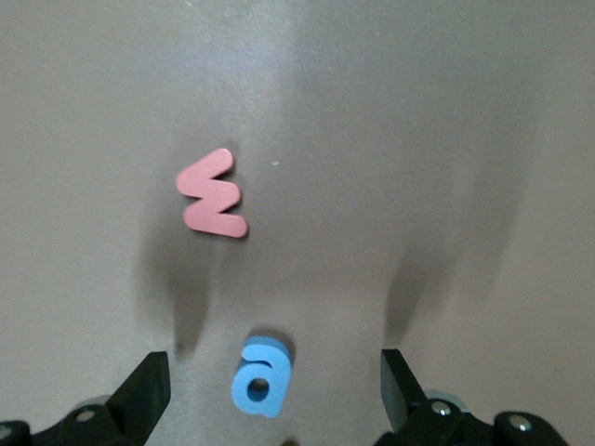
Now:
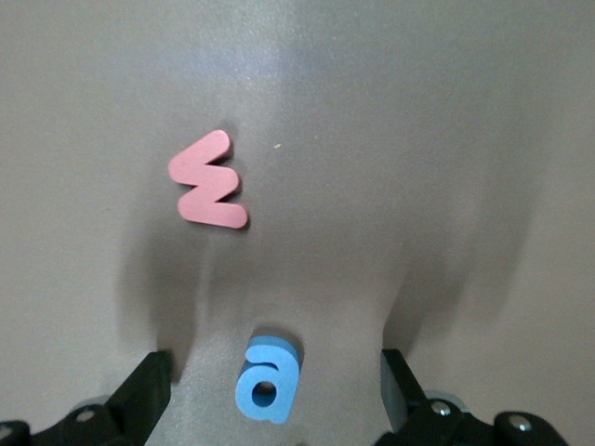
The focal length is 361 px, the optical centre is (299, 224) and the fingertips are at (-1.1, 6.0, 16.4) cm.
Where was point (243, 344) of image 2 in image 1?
[239, 343]
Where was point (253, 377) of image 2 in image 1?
[248, 374]
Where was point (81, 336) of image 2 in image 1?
[89, 334]
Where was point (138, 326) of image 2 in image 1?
[143, 326]
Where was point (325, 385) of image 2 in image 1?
[315, 382]
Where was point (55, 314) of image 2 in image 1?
[65, 313]
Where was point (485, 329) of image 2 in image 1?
[471, 317]
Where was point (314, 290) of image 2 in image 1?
[306, 294]
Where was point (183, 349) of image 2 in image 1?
[183, 348]
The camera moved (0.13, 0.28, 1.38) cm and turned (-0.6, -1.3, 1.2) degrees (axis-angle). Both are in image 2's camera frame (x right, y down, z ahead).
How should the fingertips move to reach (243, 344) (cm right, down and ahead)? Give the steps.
In image 1: (239, 343)
Lens distortion: small
Corrected for the turn = (239, 343) rotated by (0.6, 1.3, -1.2) degrees = (250, 340)
Shift in x = 250 - 243 = 7 px, too small to triangulate
Depth by eye ≈ 14.9 cm
Right of the camera = (x - centre x) * depth / focal length = (243 - 299) * 14.9 / 361 = -2.3 cm
Down from the camera = (y - centre y) * depth / focal length = (344 - 224) * 14.9 / 361 = 5.0 cm
From the fingertips = (right, down, depth) - fingertips = (-2.3, 5.0, 14.9) - (-1.1, 6.0, 16.4) = (-1.2, -1.0, -1.5) cm
Is that point where the fingertips would close? maybe
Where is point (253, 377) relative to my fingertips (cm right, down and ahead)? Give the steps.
In image 1: (248, 374)
Lens distortion: small
Corrected for the turn = (248, 374) rotated by (0.6, 1.3, -1.2) degrees = (260, 370)
Shift in x = 260 - 253 = 7 px, too small to triangulate
Depth by eye ≈ 14.1 cm
Right of the camera = (x - centre x) * depth / focal length = (253 - 299) * 14.1 / 361 = -1.8 cm
Down from the camera = (y - centre y) * depth / focal length = (377 - 224) * 14.1 / 361 = 6.0 cm
From the fingertips = (right, down, depth) - fingertips = (-1.8, 6.0, 14.1) - (-1.1, 6.0, 16.4) = (-0.7, 0.0, -2.3) cm
Is that point where the fingertips would close? yes
